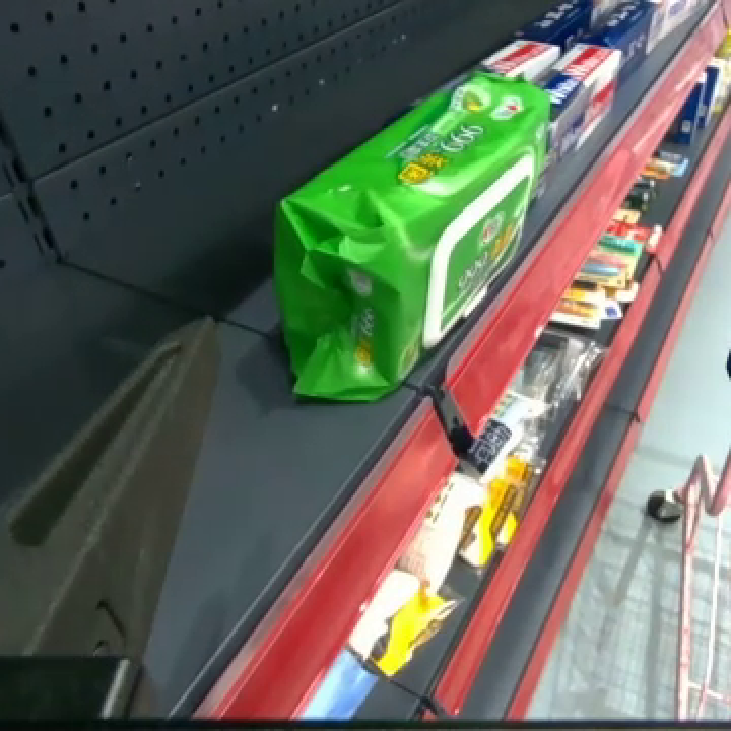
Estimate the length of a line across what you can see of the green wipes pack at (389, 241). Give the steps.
Real span ≈ 20.9 cm
Edges: (288, 348), (536, 88)
Apparent span = sqrt((536 - 288)^2 + (348 - 88)^2) = 359 px
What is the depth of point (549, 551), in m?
1.18
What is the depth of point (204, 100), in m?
0.55
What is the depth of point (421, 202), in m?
0.30
